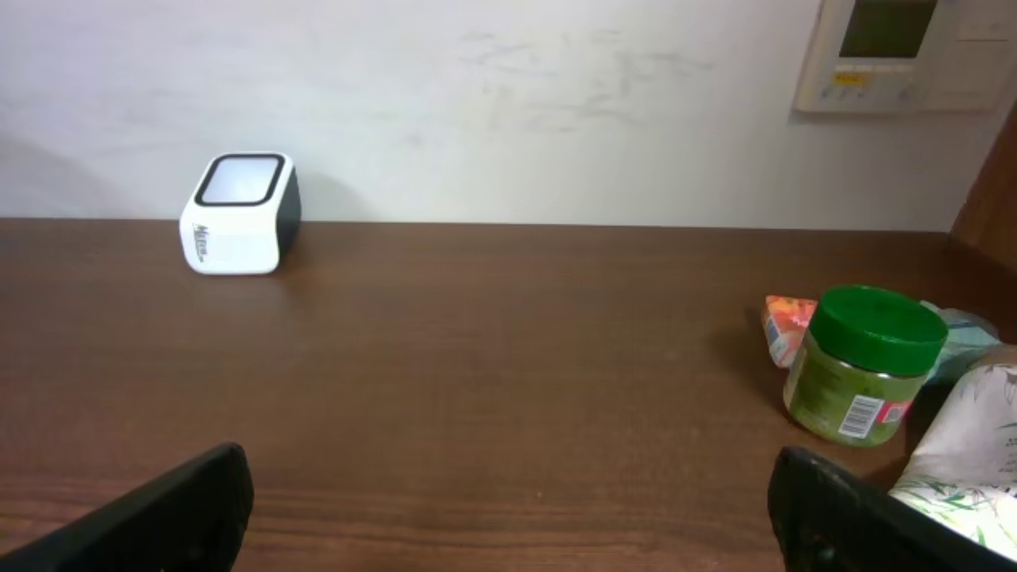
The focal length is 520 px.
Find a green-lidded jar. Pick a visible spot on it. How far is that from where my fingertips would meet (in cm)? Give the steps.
Where the fingertips would meet: pixel (503, 474), depth ≈ 9.5 cm
Green-lidded jar: pixel (874, 340), depth ≈ 28.5 cm
Forward = object depth − fingertip depth = 28.5 − 9.5 = 19.0 cm
Right of the fingertips ≈ 20.7 cm
Down from the fingertips ≈ -0.4 cm
Total distance = √(forward² + right² + down²) = √(19.0² + 20.7² + (-0.4)²) = 28.1 cm
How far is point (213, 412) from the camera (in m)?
0.349
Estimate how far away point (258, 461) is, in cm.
31.3
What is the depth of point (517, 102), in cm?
57.4
